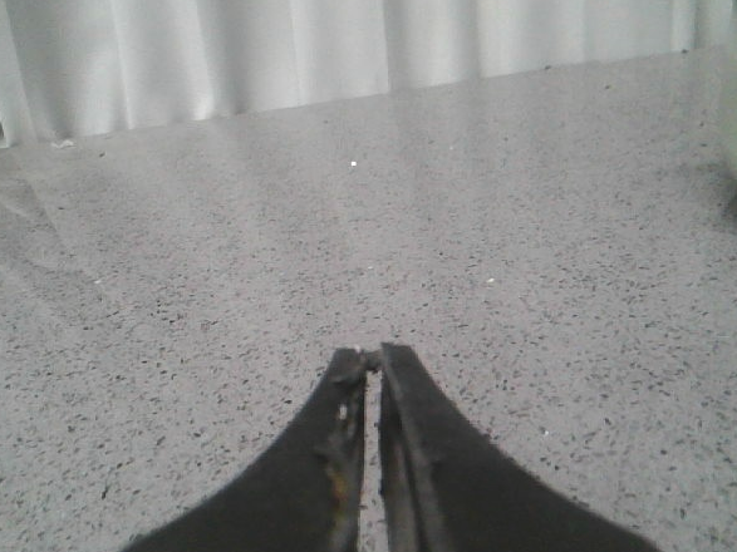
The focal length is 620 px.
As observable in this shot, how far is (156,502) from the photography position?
0.208 meters

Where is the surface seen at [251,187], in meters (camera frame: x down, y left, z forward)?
(-0.066, 0.088, 0.462)

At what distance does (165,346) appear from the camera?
289 millimetres

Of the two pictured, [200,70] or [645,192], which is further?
[200,70]

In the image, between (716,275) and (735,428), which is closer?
(735,428)

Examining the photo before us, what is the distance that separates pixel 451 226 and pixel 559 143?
0.143 meters

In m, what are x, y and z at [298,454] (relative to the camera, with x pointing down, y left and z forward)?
(0.022, 0.008, 0.076)

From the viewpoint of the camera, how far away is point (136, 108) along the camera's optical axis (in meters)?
0.676

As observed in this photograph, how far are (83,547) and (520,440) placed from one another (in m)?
0.140

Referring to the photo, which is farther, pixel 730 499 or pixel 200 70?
pixel 200 70

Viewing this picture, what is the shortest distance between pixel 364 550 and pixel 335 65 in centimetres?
54.8

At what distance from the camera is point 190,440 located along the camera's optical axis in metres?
0.230

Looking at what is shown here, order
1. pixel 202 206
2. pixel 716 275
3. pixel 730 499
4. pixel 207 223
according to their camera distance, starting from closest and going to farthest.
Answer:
pixel 730 499 → pixel 716 275 → pixel 207 223 → pixel 202 206

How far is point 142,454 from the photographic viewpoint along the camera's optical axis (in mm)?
228

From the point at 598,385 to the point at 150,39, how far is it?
58.8 cm

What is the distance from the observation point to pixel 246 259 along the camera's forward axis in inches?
14.03

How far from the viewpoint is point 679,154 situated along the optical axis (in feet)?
1.263

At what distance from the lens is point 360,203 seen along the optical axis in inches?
15.82

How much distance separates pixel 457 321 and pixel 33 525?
0.171m

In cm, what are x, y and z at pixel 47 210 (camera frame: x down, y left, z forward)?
(-5.2, 25.3, 49.0)

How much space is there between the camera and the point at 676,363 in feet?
0.737

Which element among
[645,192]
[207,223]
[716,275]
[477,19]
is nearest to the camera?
[716,275]

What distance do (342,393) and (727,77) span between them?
0.866 ft
